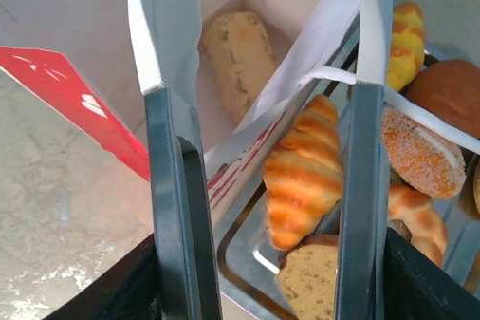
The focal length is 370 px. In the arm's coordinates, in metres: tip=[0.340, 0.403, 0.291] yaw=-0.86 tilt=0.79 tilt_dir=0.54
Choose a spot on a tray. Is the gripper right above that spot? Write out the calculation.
Tray: pixel (247, 261)
Where the gripper would land: (229, 236)
Gap right in the image: about 0.017 m
Gap up in the image: about -0.023 m
Image right, in the arm's axes = (cos(yaw), sin(yaw)) = (cos(-0.86), sin(-0.86)) = (0.652, -0.758)
Image up, in the arm's axes = (-sin(yaw), cos(yaw)) = (0.758, 0.652)
Move = gap right * image right + gap up * image up = 0.017 * (0.652, -0.758) + (-0.023) * (0.758, 0.652) = (-0.006, -0.028) m
Goal = tip + move = (0.340, 0.403) + (-0.006, -0.028) = (0.334, 0.375) m
Length of the move = sqrt((-0.006)^2 + (-0.028)^2) = 0.029 m
Lined up (within 0.02 m)? 0.029 >= 0.02, so no
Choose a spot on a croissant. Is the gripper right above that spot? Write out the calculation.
Croissant: pixel (302, 168)
Where the gripper would land: (229, 236)
Gap right in the image: about 0.062 m
Gap up in the image: about 0.059 m
Image right, in the arm's axes = (cos(yaw), sin(yaw)) = (cos(-0.86), sin(-0.86)) = (0.652, -0.758)
Image up, in the arm's axes = (-sin(yaw), cos(yaw)) = (0.758, 0.652)
Move = gap right * image right + gap up * image up = 0.062 * (0.652, -0.758) + 0.059 * (0.758, 0.652) = (0.085, -0.009) m
Goal = tip + move = (0.340, 0.403) + (0.085, -0.009) = (0.425, 0.394) m
Length of the move = sqrt(0.085^2 + (-0.009)^2) = 0.085 m
Lined up (within 0.02 m)? 0.085 >= 0.02, so no
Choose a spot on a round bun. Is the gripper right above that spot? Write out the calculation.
Round bun: pixel (453, 90)
Where the gripper would land: (229, 236)
Gap right in the image: about 0.226 m
Gap up in the image: about 0.141 m
Image right, in the arm's axes = (cos(yaw), sin(yaw)) = (cos(-0.86), sin(-0.86)) = (0.652, -0.758)
Image up, in the arm's axes = (-sin(yaw), cos(yaw)) = (0.758, 0.652)
Move = gap right * image right + gap up * image up = 0.226 * (0.652, -0.758) + 0.141 * (0.758, 0.652) = (0.254, -0.079) m
Goal = tip + move = (0.340, 0.403) + (0.254, -0.079) = (0.594, 0.324) m
Length of the move = sqrt(0.254^2 + (-0.079)^2) = 0.266 m
Lined up (within 0.02 m)? 0.266 >= 0.02, so no
